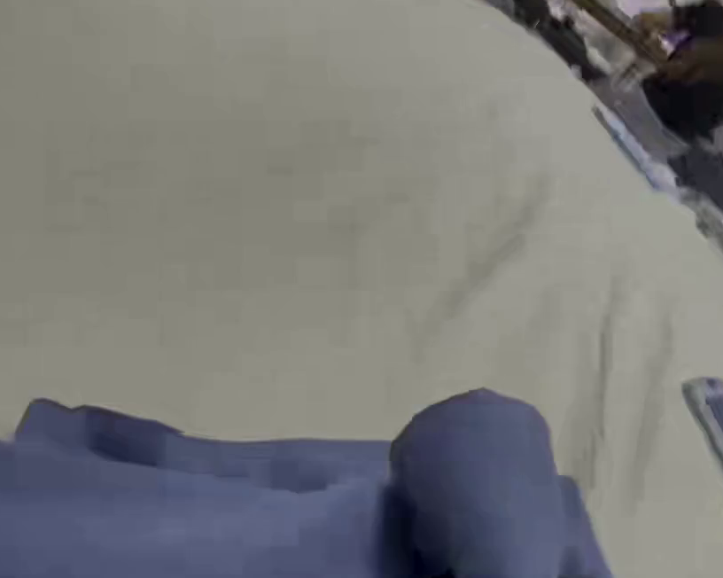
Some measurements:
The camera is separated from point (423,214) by 27.8 centimetres.
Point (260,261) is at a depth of 20.2 centimetres.
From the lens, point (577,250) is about 34.7 centimetres away.
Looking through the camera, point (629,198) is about 52.5 centimetres away.
